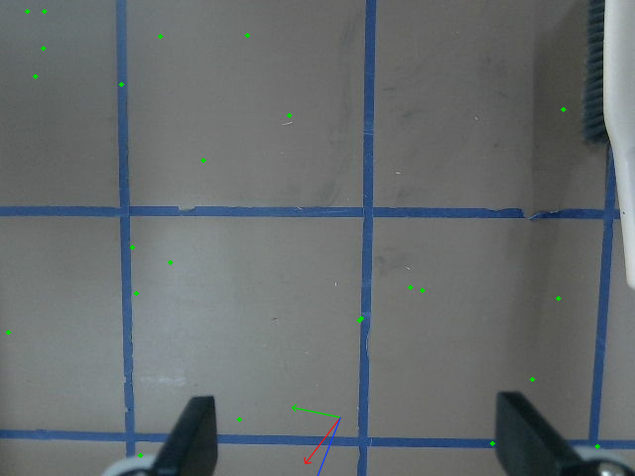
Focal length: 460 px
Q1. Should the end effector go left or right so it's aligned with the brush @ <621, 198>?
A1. Right.

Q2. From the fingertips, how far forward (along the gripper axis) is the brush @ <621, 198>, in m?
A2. 0.242 meters.

